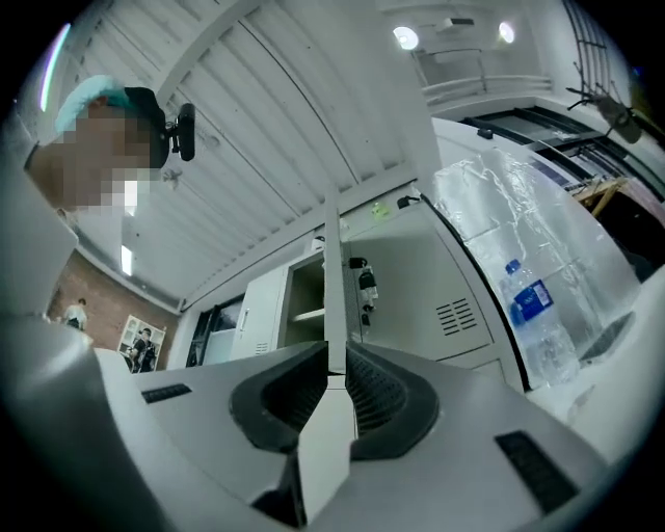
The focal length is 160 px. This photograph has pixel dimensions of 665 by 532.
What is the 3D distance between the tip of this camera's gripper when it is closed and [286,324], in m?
0.479

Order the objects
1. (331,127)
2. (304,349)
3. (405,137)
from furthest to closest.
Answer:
(331,127)
(405,137)
(304,349)

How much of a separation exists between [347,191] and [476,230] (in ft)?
4.457

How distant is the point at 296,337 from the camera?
0.546m

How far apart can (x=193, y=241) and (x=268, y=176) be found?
1588mm

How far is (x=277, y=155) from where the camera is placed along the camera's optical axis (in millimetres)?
1180

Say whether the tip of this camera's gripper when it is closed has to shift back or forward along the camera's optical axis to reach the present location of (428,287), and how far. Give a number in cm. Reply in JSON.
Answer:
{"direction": "forward", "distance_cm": 21.3}

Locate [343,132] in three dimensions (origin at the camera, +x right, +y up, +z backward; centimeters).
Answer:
(8.3, 110.2, -107.0)

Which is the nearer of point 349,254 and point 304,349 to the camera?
point 304,349

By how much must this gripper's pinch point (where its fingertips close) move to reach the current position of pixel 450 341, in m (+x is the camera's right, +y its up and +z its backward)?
(0.227, -0.089, -0.133)

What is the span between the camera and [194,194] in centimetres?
132.5

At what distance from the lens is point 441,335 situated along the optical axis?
25.5 centimetres

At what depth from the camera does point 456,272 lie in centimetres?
29.7

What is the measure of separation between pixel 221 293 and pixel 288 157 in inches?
97.66

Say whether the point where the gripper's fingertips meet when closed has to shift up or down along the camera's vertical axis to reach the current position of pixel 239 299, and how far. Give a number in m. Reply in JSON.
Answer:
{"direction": "down", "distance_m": 0.539}

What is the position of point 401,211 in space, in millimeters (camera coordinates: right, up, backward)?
(228, 182, -487)

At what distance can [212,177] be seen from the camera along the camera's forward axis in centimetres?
122.8

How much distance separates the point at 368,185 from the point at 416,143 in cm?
55.9

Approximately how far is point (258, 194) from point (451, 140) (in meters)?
2.251

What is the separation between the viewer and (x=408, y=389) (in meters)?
0.053

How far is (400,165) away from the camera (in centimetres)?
127.1

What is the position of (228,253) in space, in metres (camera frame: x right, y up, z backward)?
(-1.558, 0.189, -2.074)

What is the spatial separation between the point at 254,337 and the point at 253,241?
5.599 feet

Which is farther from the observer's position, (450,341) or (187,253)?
(187,253)

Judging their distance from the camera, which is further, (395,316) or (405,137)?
(405,137)

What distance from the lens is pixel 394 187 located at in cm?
126.1

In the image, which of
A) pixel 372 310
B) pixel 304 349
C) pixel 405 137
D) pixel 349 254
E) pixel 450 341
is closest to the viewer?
pixel 304 349
